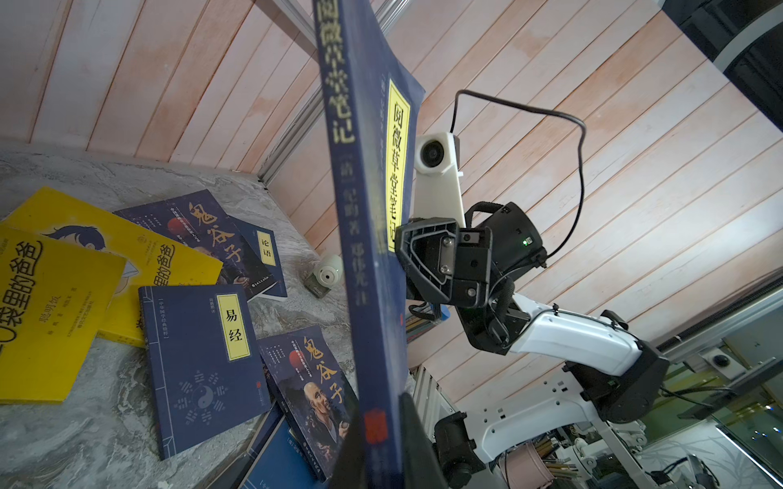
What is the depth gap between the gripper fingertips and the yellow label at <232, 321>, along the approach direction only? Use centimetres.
About 25.3 cm
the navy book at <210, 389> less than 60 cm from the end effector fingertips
Yes
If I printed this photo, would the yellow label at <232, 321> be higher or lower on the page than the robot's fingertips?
Higher
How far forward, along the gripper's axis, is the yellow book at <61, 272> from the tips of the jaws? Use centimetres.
About 17.7 cm
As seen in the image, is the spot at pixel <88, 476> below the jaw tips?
Yes
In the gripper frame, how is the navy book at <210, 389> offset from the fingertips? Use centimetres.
21.5 cm left / 20.9 cm down / 16.7 cm forward
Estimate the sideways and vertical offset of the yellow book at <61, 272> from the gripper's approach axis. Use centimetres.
32.9 cm left / 5.6 cm down
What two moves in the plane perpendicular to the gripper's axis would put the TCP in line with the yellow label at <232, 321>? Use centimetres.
22.2 cm left / 18.1 cm down
